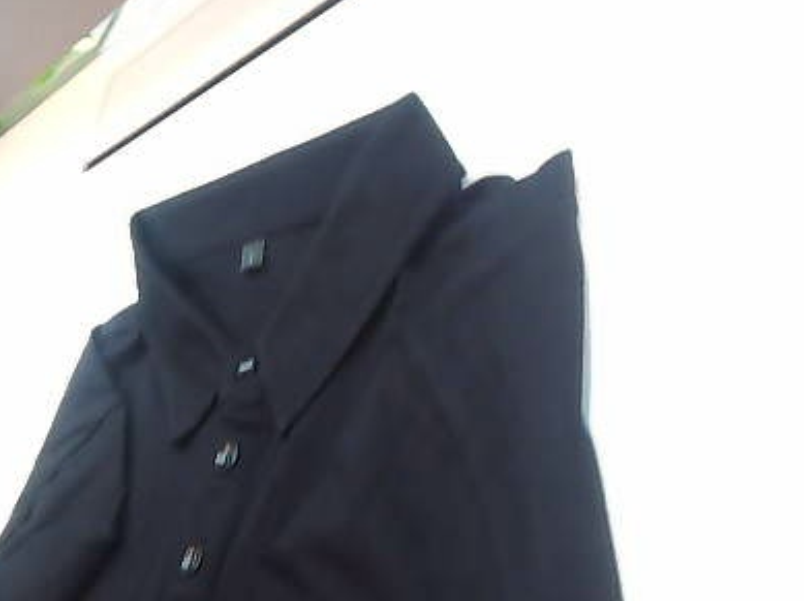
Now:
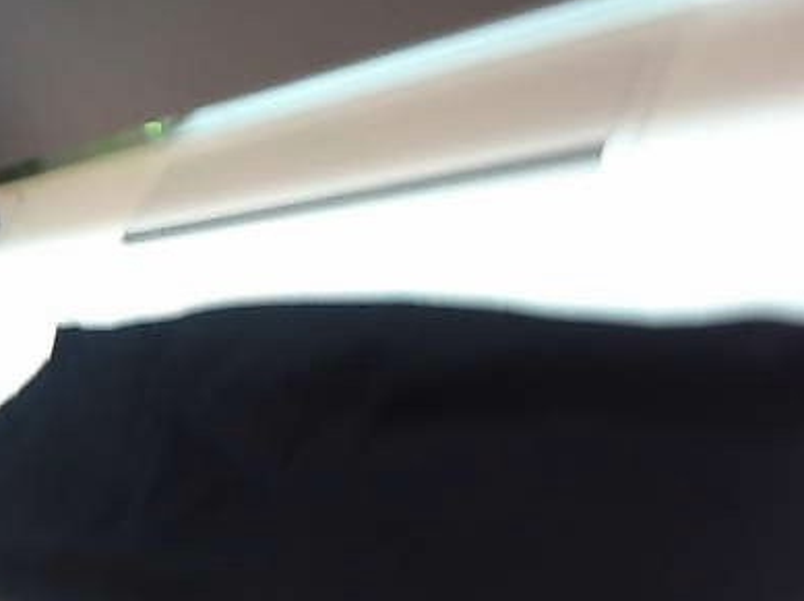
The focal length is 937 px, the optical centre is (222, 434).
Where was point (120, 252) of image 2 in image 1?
[87, 182]
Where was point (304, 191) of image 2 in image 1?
[243, 45]
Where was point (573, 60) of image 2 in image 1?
out of view
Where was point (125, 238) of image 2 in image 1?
[88, 166]
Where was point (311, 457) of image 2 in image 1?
[303, 315]
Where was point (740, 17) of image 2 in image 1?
out of view
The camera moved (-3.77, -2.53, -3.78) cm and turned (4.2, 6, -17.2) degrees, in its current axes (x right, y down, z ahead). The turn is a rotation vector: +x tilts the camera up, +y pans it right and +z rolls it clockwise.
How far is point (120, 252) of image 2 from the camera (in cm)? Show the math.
In image 1: (87, 182)
Lens distortion: small
Corrected for the turn = (87, 182) rotated by (-4.2, -6, 17.2) degrees = (61, 207)
Parallax in x = 61 - 120 = -59 px
Pixels from centre = 61 - 222 = -161 px
Depth = (focal length · move right - pixels from centre · move ahead) / parallax = (937 · (-3.77) - (-161) · (-3.78)) / (-59) = (-3532.49 - 608.58) / (-59) = -4141.07 / (-59) = 70.2 cm
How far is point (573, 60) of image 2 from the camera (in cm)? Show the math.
In image 1: out of view, so can't triangulate
Depth by eye ≈ 54.0 cm
